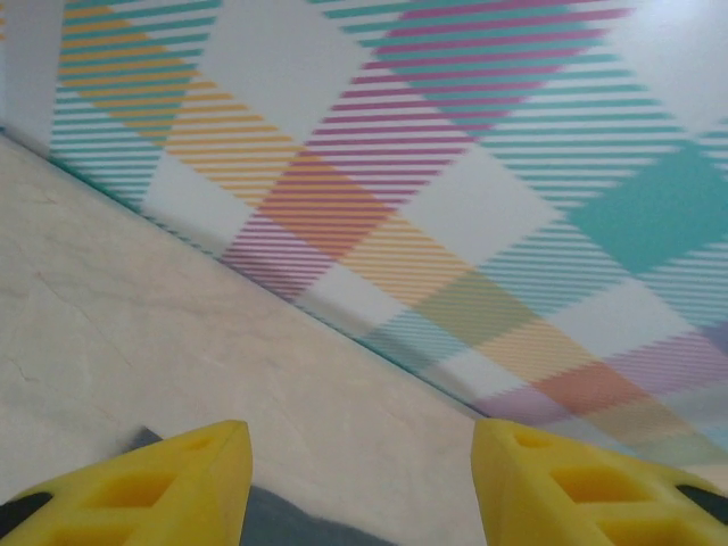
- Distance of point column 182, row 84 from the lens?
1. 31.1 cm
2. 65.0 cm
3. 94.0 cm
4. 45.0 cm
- 1
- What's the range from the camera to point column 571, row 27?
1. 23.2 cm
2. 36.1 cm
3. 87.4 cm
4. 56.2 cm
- 1
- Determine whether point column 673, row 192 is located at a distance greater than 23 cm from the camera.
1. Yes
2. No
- 1
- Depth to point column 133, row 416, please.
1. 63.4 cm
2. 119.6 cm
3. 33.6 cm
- 3
